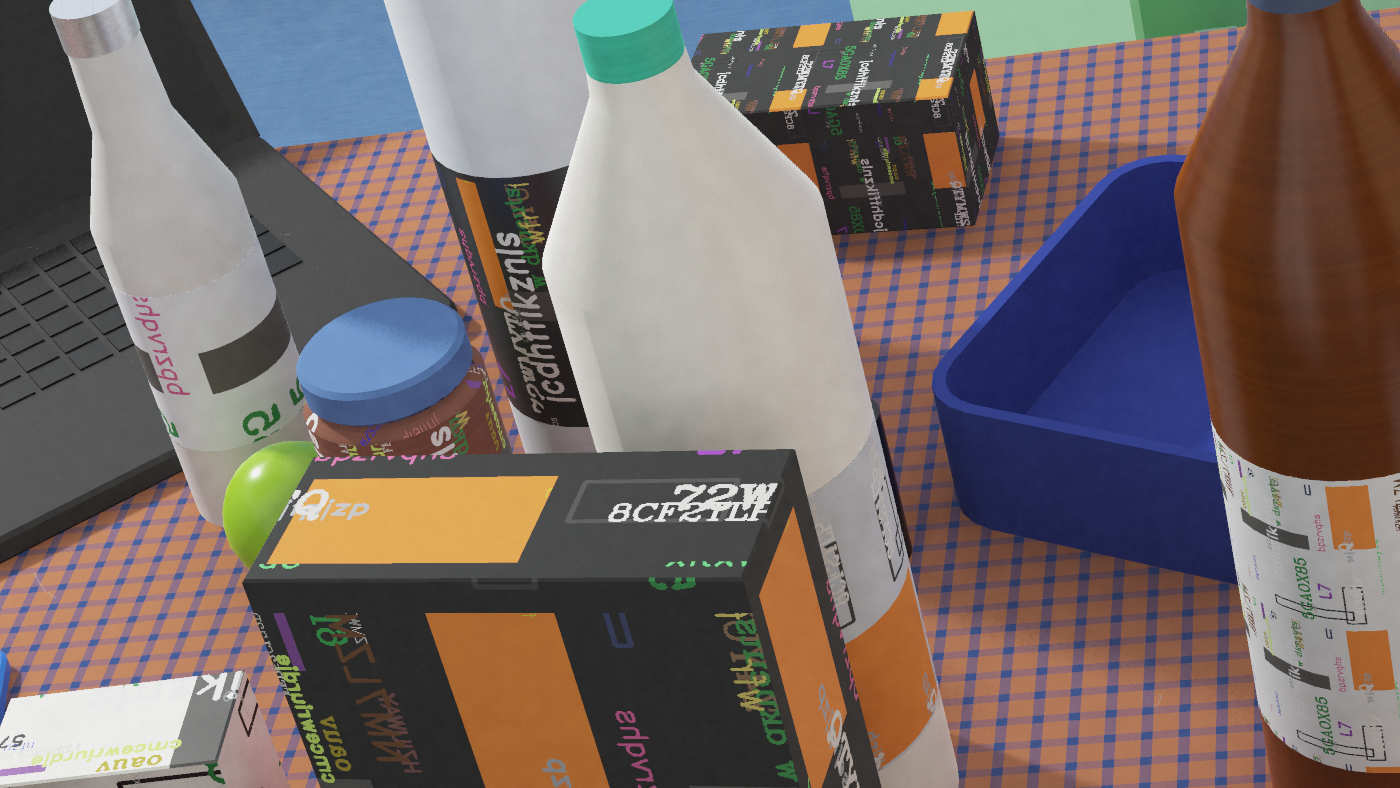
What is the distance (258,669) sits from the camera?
1271mm

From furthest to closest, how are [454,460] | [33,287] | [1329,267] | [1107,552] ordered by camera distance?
[33,287] > [1107,552] > [454,460] > [1329,267]

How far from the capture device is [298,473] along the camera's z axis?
4.192 feet

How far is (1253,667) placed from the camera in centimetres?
105.6

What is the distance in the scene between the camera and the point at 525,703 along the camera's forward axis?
96.3 cm

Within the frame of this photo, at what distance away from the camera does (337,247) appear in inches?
58.88

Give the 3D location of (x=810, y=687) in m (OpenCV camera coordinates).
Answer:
(0.032, 0.085, 0.965)

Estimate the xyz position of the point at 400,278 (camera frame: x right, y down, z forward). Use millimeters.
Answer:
(-132, -51, 1461)

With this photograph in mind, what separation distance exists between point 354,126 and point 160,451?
2.257m

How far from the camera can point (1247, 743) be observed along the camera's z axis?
3.658 ft

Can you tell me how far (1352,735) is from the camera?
1026 mm

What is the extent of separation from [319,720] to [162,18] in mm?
680

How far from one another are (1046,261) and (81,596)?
0.409 meters

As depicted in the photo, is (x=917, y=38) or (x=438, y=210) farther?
(x=438, y=210)

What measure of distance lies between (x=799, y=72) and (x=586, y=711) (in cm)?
52.3

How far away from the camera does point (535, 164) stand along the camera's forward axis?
47.87 inches

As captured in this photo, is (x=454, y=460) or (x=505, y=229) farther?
(x=505, y=229)
